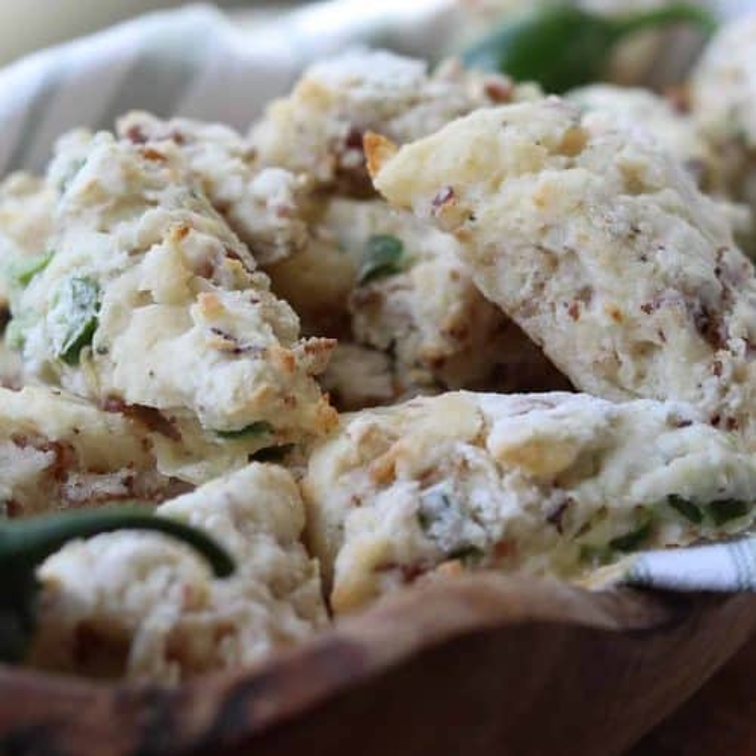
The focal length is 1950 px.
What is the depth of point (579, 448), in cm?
39.0
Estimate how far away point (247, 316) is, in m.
0.41
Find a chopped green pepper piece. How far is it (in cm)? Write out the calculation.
Position in the image: (73, 316)
Opposite edges: (65, 362), (82, 275)
Size in pixels = √((82 - 65)² + (362 - 275)²) = 89 px
Real size ≈ 1.9 cm
Depth = focal length · real size / size in pixels = 1950 · 1.9 / 89 = 41.6 cm
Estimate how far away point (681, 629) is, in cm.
37.7
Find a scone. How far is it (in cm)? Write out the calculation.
Position in the image: (164, 306)
Opposite edges: (49, 179), (297, 439)
Size in pixels = √((297 - 49)² + (439 - 179)²) = 359 px
Real size ≈ 7.7 cm
Depth = focal length · real size / size in pixels = 1950 · 7.7 / 359 = 41.8 cm
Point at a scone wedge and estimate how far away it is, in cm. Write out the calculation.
Position in the image: (179, 591)
Opposite edges: (34, 643), (303, 546)
Size in pixels = √((303 - 34)² + (643 - 546)²) = 286 px
Real size ≈ 5.2 cm
Depth = focal length · real size / size in pixels = 1950 · 5.2 / 286 = 35.5 cm
